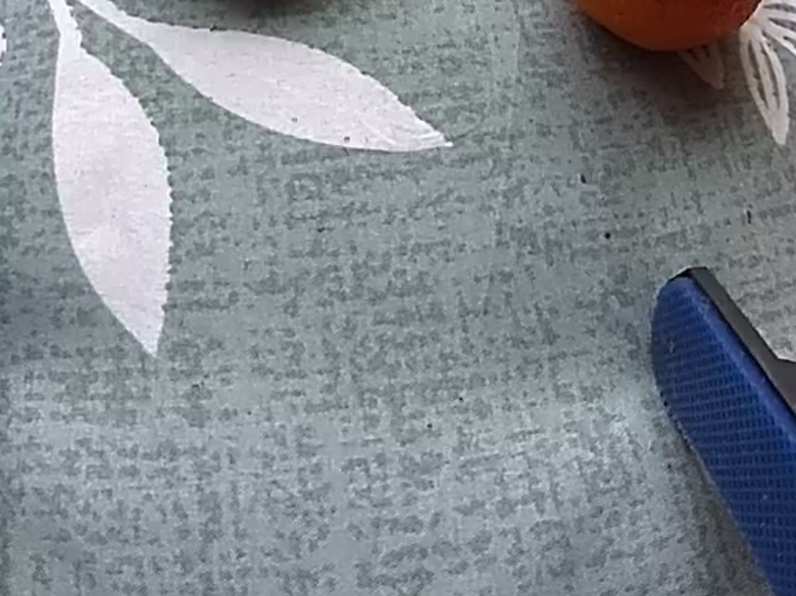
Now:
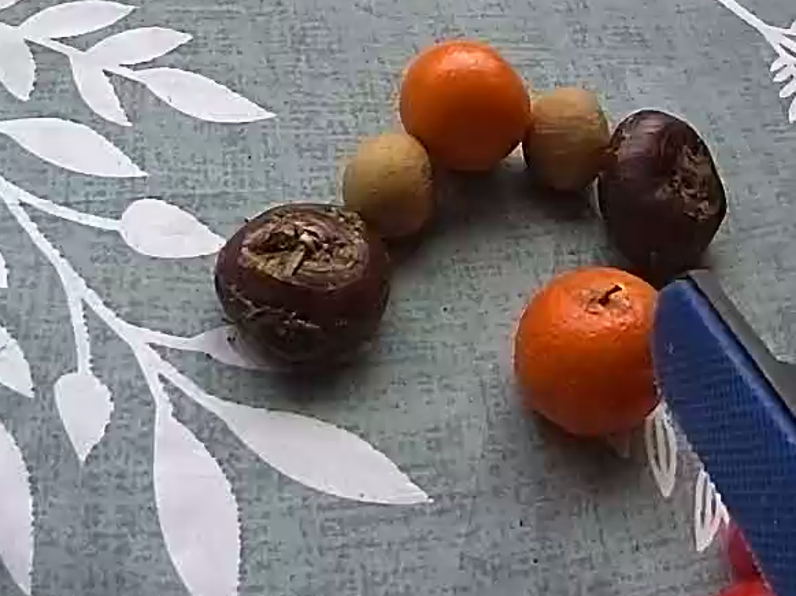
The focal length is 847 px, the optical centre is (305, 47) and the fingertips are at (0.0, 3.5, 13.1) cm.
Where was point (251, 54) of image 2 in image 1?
out of view
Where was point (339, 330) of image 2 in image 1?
out of view
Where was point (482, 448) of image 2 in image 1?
[518, 71]
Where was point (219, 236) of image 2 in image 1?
out of view
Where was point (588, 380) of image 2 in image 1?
out of view
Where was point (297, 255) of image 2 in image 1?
out of view
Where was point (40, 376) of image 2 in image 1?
out of view
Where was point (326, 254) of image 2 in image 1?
out of view
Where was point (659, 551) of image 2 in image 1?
[779, 224]
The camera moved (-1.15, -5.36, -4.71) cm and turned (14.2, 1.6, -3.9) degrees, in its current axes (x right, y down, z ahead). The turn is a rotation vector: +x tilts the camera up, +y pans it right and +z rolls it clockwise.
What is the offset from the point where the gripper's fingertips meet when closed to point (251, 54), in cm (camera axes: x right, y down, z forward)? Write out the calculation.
In image 1: out of view, so can't triangulate
Depth by eye ~ 27.2 cm
Right of the camera = (x - centre x) * depth / focal length = (251 - 305) * 27.2 / 847 = -1.7 cm
Down from the camera = (y - centre y) * depth / focal length = (54 - 47) * 27.2 / 847 = 0.2 cm
From the fingertips = (right, down, depth) - fingertips = (-1.7, 0.2, 27.2) - (0.0, 3.5, 13.1) = (-1.7, -3.3, 14.1) cm
Would closing now pinch that exact spot? no
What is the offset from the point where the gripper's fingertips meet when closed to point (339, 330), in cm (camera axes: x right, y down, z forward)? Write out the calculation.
In image 1: out of view, so can't triangulate
Depth by eye ~ 18.4 cm
Right of the camera ~ 0.8 cm
Down from the camera ~ 6.4 cm
From the fingertips = (right, down, depth) - fingertips = (0.8, 6.4, 18.4) - (0.0, 3.5, 13.1) = (0.8, 2.9, 5.3) cm
Would closing now pinch that exact spot? no
